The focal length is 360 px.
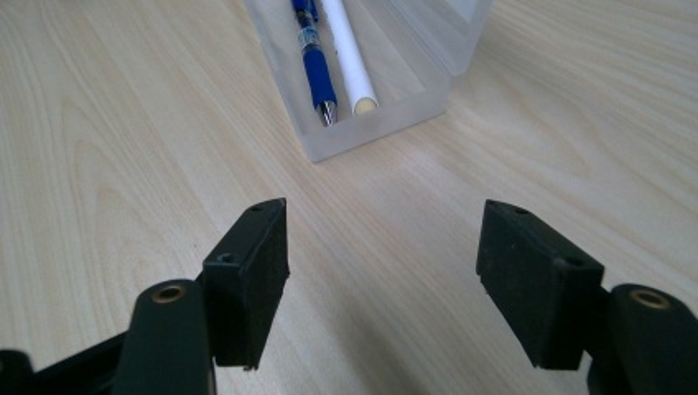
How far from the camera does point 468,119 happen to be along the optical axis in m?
0.168

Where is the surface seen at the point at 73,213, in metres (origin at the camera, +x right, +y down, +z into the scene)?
(-0.134, 0.008, 0.172)

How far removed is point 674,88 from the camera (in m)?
0.160

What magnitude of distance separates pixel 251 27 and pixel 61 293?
180 mm

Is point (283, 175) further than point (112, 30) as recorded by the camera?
No

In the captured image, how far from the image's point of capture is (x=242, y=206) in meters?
0.160

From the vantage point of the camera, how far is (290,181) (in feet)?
0.538

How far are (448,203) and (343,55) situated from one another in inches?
3.72

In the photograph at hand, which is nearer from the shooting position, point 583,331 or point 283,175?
point 583,331

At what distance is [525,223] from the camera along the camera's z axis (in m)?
0.082

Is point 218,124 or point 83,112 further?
point 83,112

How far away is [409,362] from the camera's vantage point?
4.72 inches

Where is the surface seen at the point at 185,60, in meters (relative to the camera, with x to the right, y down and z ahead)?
(-0.102, -0.085, 0.221)

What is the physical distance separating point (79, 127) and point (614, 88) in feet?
0.921

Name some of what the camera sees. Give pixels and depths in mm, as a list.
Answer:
- blue pen [315,63]: 185 mm
- white pen [348,50]: 184 mm

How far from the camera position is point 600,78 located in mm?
169

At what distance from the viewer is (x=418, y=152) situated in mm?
162

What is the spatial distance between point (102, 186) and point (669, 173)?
25.3 cm
